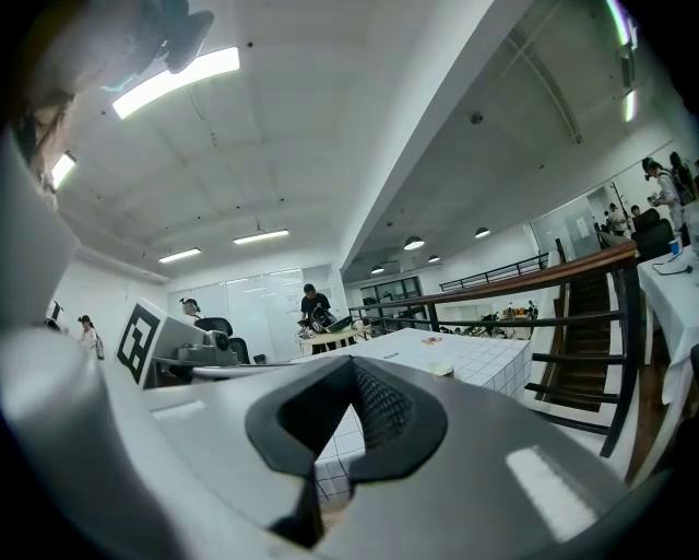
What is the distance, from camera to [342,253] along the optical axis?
4091 mm

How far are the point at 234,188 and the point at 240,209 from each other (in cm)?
66.9

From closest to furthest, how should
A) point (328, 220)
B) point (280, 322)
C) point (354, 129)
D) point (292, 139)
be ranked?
point (354, 129) → point (292, 139) → point (280, 322) → point (328, 220)

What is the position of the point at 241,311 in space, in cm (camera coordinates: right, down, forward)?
(-292.7, 92.7, 380.6)

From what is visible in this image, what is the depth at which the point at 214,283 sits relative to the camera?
3.718m

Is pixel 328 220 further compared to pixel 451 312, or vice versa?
pixel 451 312

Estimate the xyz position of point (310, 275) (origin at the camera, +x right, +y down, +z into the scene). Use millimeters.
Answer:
(-1191, -25, 4528)

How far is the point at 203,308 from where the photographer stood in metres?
3.522

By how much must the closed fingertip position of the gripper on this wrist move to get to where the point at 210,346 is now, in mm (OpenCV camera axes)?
(-124, 11, 10)

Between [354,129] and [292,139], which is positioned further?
[292,139]

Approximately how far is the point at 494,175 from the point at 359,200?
3.972 meters

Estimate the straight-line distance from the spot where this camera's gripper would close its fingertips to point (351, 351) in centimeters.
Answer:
108.2

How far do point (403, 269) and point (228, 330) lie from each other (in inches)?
222.92

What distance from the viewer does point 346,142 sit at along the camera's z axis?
2142 mm

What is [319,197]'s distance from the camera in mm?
3698

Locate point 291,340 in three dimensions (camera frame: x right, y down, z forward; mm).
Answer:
(-1611, 1679, 3960)

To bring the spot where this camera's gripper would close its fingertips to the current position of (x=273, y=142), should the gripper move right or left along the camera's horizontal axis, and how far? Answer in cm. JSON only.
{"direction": "left", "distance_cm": 128.4}

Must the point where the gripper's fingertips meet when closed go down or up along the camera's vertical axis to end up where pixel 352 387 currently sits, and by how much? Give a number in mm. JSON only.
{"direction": "down", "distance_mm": 19}

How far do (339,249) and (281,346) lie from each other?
3.016 meters

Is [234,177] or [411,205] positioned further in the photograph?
[411,205]

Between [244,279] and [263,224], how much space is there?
61.74 inches

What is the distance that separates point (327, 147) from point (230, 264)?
378.5cm

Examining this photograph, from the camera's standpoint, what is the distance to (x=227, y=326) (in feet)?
3.773

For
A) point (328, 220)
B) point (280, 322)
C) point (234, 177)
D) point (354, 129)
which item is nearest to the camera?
point (354, 129)

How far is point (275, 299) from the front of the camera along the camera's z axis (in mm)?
4086

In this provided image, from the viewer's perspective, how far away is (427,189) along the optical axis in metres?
3.642

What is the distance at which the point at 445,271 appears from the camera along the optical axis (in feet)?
20.880
